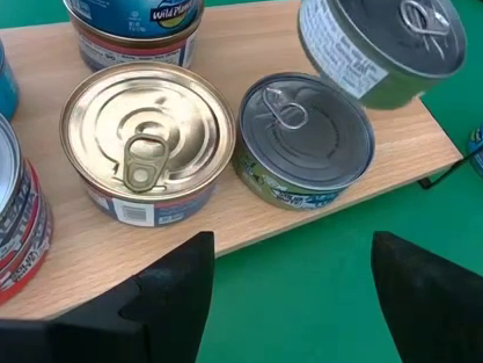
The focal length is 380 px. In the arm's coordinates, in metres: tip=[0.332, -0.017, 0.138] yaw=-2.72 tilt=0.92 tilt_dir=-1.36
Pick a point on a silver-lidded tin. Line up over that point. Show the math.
Silver-lidded tin: pixel (385, 34)
Going straight down, the gripper lands at: (204, 335)
Gap right in the image ≈ 0.053 m
Gap up in the image ≈ 0.106 m
Image right, in the arm's axes = (cos(yaw), sin(yaw)) = (cos(-2.72), sin(-2.72)) = (-0.912, -0.409)
Image up, in the arm's axes = (-sin(yaw), cos(yaw)) = (0.409, -0.912)
Move = gap right * image right + gap up * image up = 0.053 * (-0.912, -0.409) + 0.106 * (0.409, -0.912) = (-0.005, -0.118) m
Goal = tip + move = (0.332, -0.017) + (-0.005, -0.118) = (0.327, -0.135) m
Length of the move = sqrt((-0.005)^2 + (-0.118)^2) = 0.118 m
Lined up already (within 0.02 m)? 0.118 >= 0.02, so no
